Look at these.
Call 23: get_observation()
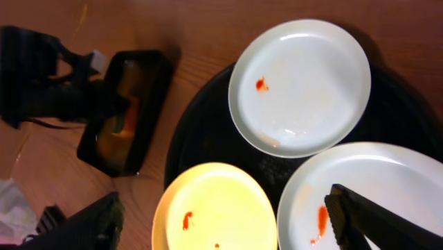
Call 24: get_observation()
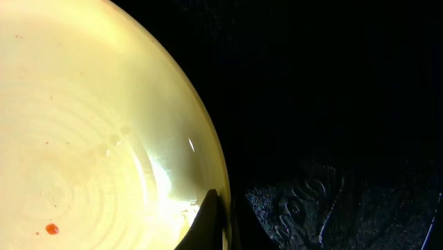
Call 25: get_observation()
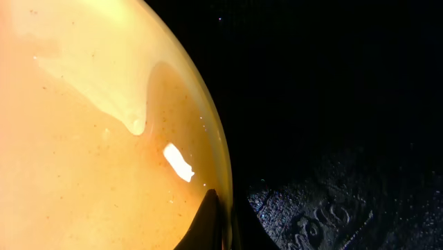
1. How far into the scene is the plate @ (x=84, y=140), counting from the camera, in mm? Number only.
100
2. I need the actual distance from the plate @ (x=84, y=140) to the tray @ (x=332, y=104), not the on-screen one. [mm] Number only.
106
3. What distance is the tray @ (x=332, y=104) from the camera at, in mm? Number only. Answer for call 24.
96
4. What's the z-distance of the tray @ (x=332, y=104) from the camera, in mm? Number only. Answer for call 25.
86
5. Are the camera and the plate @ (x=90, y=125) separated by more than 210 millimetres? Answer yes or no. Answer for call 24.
no
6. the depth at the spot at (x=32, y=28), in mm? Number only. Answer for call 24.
94
